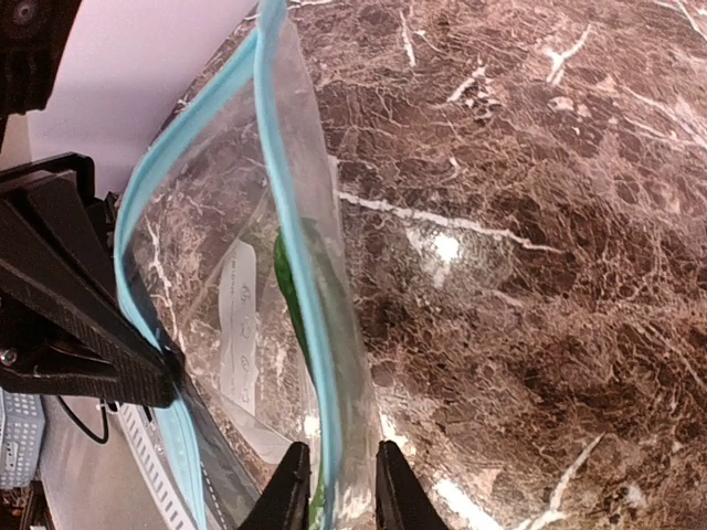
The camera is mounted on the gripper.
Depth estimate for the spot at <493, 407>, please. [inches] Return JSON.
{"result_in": 6.8}
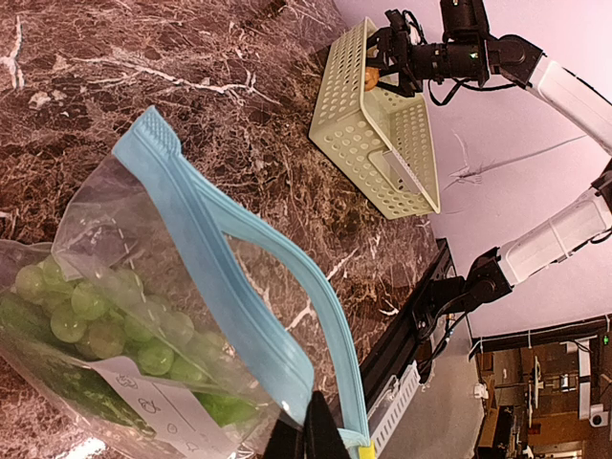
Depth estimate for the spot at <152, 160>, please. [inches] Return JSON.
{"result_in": 3.4}
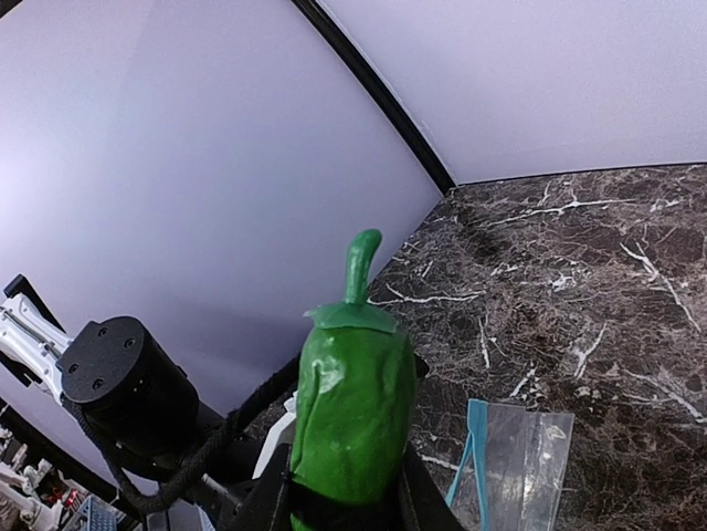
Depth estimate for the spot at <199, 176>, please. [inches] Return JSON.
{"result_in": 25.2}
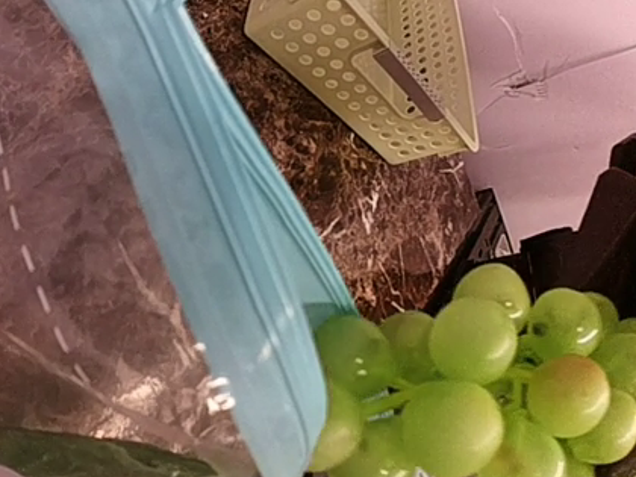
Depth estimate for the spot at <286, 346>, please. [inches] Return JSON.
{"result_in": 3.2}
